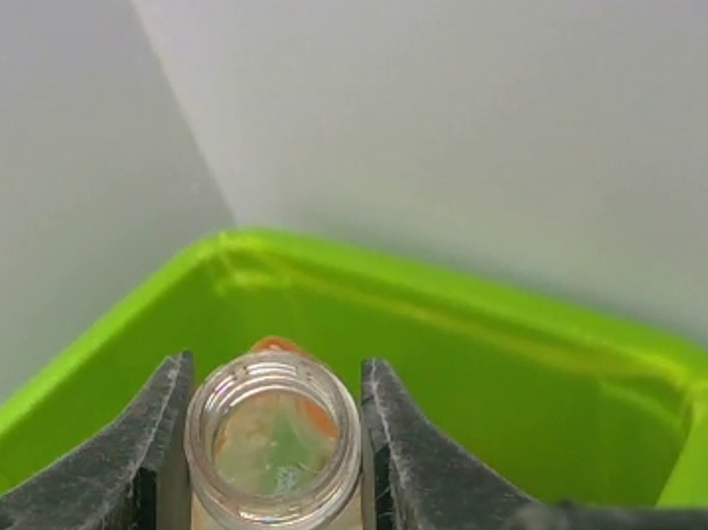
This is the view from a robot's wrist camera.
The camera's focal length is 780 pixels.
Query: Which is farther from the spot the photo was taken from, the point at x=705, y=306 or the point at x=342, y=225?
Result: point at x=342, y=225
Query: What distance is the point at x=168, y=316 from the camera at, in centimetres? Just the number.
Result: 42.3
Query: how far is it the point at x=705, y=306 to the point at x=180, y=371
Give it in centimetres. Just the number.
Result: 22.4
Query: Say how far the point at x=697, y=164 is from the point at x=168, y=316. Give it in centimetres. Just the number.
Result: 27.8
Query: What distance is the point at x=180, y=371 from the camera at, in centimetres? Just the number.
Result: 13.6
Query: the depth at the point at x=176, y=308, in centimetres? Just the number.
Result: 42.6
